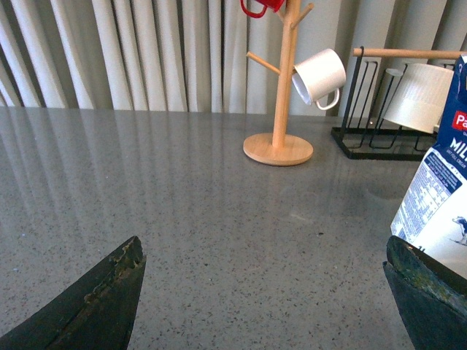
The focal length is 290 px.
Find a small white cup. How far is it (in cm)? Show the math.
Location: (319, 77)
Edge pixels: (298, 93), (345, 70)
Size in the image = sqrt((345 - 298)^2 + (93 - 70)^2) = 52 px
Real size ≈ 8.5 cm
Depth = focal length * real size / size in the image = 290 * 8.5 / 52 = 47.4 cm
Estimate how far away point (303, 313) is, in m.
0.246
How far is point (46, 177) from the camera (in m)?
0.432
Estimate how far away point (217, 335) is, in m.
0.226
